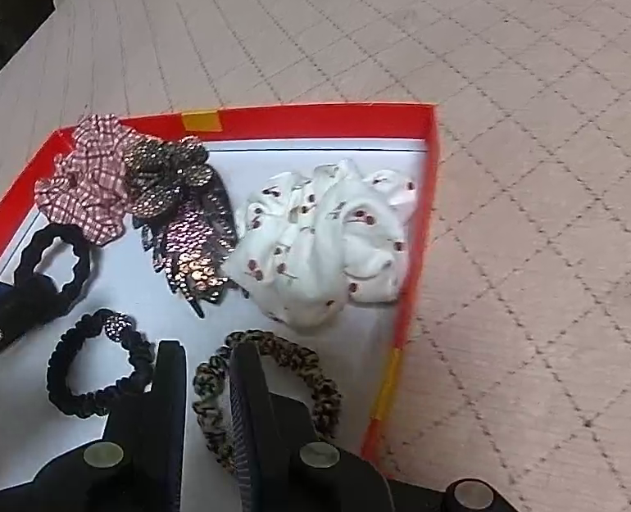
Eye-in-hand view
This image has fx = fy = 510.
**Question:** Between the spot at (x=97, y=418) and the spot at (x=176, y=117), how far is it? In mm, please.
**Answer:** 176 mm

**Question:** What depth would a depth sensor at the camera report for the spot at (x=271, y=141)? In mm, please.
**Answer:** 274 mm

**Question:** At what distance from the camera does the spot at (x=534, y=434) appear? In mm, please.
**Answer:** 160 mm

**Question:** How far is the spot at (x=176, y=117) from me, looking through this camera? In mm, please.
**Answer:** 280 mm

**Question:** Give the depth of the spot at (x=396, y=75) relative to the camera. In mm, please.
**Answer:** 293 mm

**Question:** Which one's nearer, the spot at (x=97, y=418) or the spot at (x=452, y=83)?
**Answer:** the spot at (x=97, y=418)

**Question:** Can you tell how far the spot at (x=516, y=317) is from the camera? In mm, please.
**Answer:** 189 mm

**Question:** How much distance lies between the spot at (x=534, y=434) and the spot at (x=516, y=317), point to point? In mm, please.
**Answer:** 48 mm

